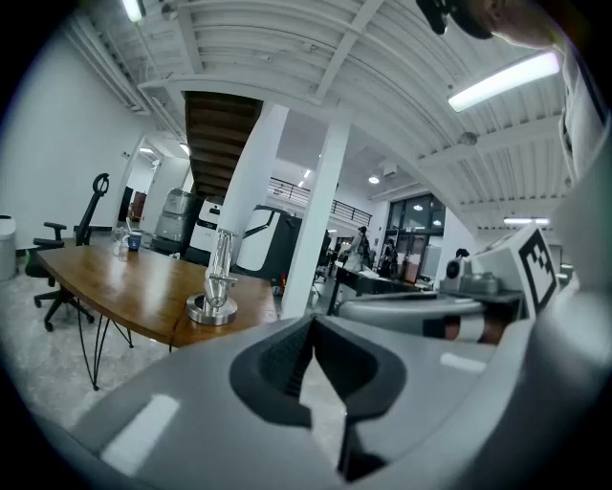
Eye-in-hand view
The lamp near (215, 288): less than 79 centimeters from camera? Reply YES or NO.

YES

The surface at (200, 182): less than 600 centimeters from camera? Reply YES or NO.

YES

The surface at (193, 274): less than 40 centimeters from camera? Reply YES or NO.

NO

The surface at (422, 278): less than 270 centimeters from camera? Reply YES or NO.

NO

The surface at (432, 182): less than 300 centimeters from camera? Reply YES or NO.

YES

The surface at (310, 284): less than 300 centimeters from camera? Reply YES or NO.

YES

